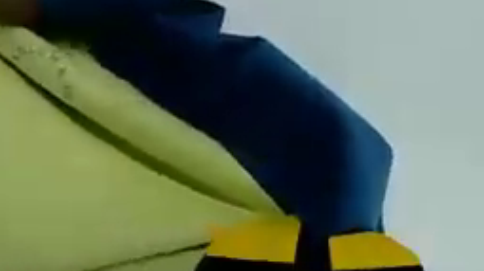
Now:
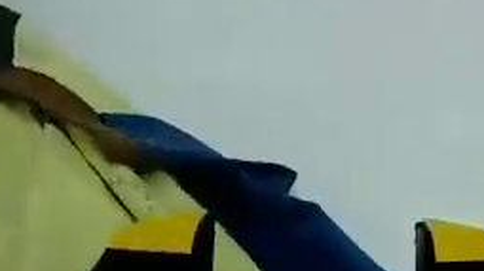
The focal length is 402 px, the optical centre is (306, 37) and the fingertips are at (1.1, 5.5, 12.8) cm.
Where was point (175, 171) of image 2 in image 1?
[81, 26]
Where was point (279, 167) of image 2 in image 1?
[202, 2]
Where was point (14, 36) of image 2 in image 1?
out of view
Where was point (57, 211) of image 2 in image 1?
out of view
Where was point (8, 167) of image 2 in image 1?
out of view
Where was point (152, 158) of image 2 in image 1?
[52, 13]
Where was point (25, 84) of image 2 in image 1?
out of view
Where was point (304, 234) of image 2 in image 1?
[252, 72]
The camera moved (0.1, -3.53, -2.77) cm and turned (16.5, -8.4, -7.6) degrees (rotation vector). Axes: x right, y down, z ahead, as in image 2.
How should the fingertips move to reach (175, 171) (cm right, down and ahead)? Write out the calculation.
Same point in image 1: (81, 26)
Lens distortion: too large to triangulate
Depth by eye ≈ 18.1 cm
Right of the camera ≈ -6.4 cm
Down from the camera ≈ 6.5 cm
From the fingertips = (right, down, depth) - fingertips = (-6.4, 6.5, 18.1) - (1.1, 5.5, 12.8) = (-7.5, 1.0, 5.3) cm
Is that point where the fingertips would close? no
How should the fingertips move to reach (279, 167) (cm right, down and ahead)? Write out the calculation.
Same point in image 1: (202, 2)
Lens distortion: too large to triangulate
Depth by eye ≈ 21.2 cm
Right of the camera ≈ -1.4 cm
Down from the camera ≈ 7.1 cm
From the fingertips = (right, down, depth) - fingertips = (-1.4, 7.1, 21.2) - (1.1, 5.5, 12.8) = (-2.5, 1.6, 8.4) cm
Is that point where the fingertips would close? no
